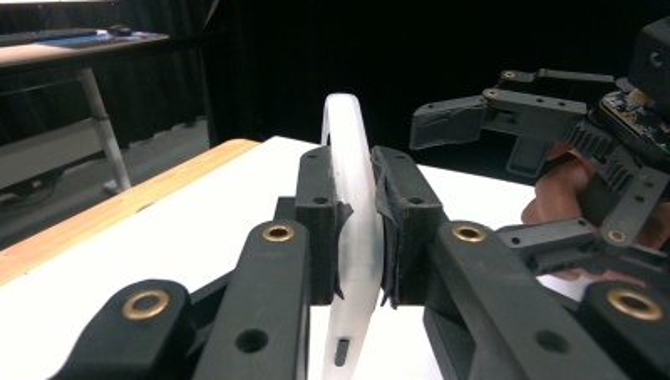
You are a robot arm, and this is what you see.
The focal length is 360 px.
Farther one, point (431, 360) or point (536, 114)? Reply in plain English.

Between point (536, 114) and point (431, 360), the one that lies farther from the camera is point (431, 360).

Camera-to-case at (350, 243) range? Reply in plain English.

The distance between the camera and the case at (350, 243) comes out to 3.0 inches.

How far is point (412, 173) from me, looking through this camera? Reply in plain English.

Measured from the camera, point (412, 173) is 3.1 inches away.

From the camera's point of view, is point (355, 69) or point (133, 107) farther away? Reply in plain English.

Given point (133, 107) and point (355, 69), the farther one from the lens is point (133, 107).

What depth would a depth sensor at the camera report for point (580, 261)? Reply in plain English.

Point (580, 261) sits 5.4 inches from the camera.

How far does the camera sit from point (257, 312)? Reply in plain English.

Along the camera's viewing axis, point (257, 312) is 1.8 inches out.

